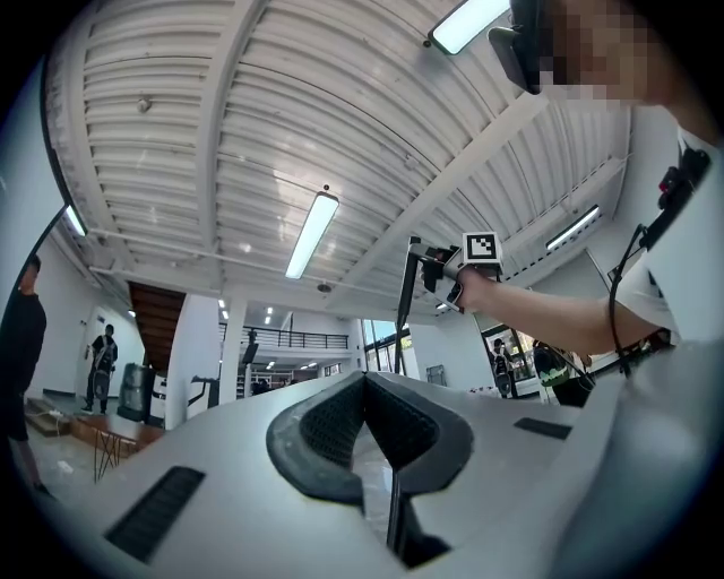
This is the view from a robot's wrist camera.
> depth of the spot at (502, 353)
I need it in meters.
3.09 m.
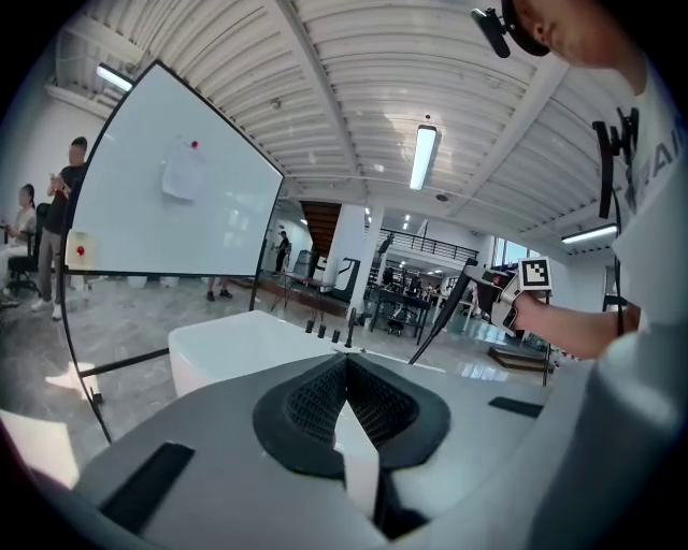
> depth of the spot at (466, 177)
I need it in meters.
1.99 m.
